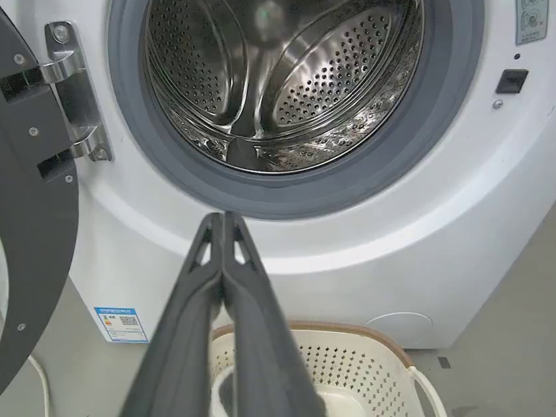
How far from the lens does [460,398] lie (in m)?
0.574

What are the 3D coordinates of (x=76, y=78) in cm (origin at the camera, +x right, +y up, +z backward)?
(-19.3, 12.6, -28.4)

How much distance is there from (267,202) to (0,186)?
0.897 feet

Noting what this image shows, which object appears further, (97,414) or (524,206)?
(97,414)

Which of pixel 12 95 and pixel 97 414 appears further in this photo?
pixel 97 414

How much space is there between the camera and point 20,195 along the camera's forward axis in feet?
0.825

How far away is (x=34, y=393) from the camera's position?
1.687ft

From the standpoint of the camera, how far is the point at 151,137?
1.101ft

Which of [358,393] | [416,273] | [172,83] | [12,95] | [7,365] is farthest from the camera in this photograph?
[358,393]

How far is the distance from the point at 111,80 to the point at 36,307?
24.3cm

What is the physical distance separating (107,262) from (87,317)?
296 mm

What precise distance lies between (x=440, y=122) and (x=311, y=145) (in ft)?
0.547

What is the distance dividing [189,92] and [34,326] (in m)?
0.322

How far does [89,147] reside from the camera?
12.24 inches

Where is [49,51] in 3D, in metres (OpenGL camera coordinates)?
(-0.210, 0.146, -0.268)

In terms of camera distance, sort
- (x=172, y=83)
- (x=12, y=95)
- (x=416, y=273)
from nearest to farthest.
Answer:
(x=12, y=95)
(x=172, y=83)
(x=416, y=273)

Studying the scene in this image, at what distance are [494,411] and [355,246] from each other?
384mm

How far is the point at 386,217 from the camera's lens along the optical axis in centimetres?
42.4

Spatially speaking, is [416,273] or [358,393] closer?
[416,273]

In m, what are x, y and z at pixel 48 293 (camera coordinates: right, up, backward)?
(-0.238, -0.089, -0.307)

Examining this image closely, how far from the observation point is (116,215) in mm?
378

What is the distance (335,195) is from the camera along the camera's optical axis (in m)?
0.398

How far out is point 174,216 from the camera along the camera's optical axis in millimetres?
407
